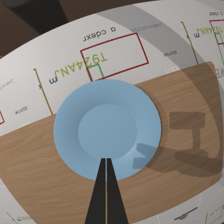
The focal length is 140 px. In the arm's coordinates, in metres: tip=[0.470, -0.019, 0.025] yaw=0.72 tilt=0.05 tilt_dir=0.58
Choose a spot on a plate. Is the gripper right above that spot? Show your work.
Plate: at (107, 128)
Spot straight below the gripper: (102, 132)
Offset right in the image ≈ 0.007 m
Offset up in the image ≈ 0.006 m
Image right, in the arm's axes = (cos(yaw), sin(yaw)) = (cos(0.72), sin(0.72)) = (0.752, 0.659)
Image up, in the arm's axes = (-sin(yaw), cos(yaw)) = (-0.659, 0.752)
Move = offset right · image right + offset up · image up = 0.007 · (0.752, 0.659) + 0.006 · (-0.659, 0.752) = (0.001, 0.009) m
Goal = tip + move = (0.470, -0.019) + (0.001, 0.009) = (0.471, -0.010) m
Distance to move = √(0.001² + 0.009²) = 0.009 m
Lined up (within 0.02 m)? 0.009 < 0.02, so yes
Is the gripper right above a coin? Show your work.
Coin: at (183, 216)
Spot straight below the gripper: (102, 132)
Offset right in the image ≈ 0.209 m
Offset up in the image ≈ -0.259 m
Image right, in the arm's axes = (cos(yaw), sin(yaw)) = (cos(0.72), sin(0.72)) = (0.752, 0.659)
Image up, in the arm's axes = (-sin(yaw), cos(yaw)) = (-0.659, 0.752)
Move = offset right · image right + offset up · image up = 0.209 · (0.752, 0.659) + (-0.259) · (-0.659, 0.752) = (0.328, -0.057) m
Goal = tip + move = (0.470, -0.019) + (0.328, -0.057) = (0.798, -0.076) m
Distance to move = √(0.328² + (-0.057)²) = 0.333 m
Lined up (within 0.02 m)? 0.333 ≥ 0.02, so no
